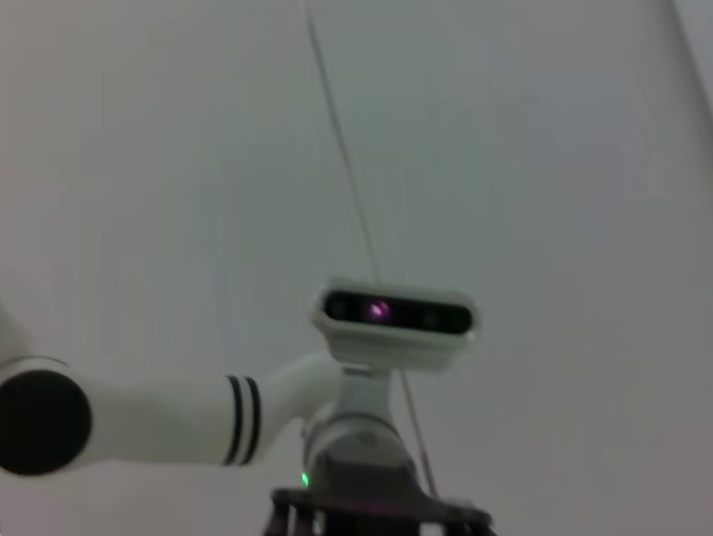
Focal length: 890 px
Guess how far the surface at (13, 307) is from the lens. Give it in mm. Digits only. -> 858
Estimate how far from the lens the surface at (327, 16) is. Give it in mm. Digits only. -> 904
How far is the surface at (454, 225) away from the surface at (13, 307)? Give it in mm. Digits only. -> 436
Now find how far the surface at (175, 281) is from the surface at (635, 100). Give it in mm. Digits only. -> 502
How much distance separates the camera from the surface at (697, 16)? Give it in mm. Digits only. -> 891
Estimate depth: the surface at (285, 94). Give it in mm. Digits only. -> 896
Estimate the true distance between the surface at (285, 94) and the surface at (327, 16). Give it in mm. Digits only. -> 92
The surface at (175, 281) is how far from the camera? Give it in mm. Digits only. -> 871
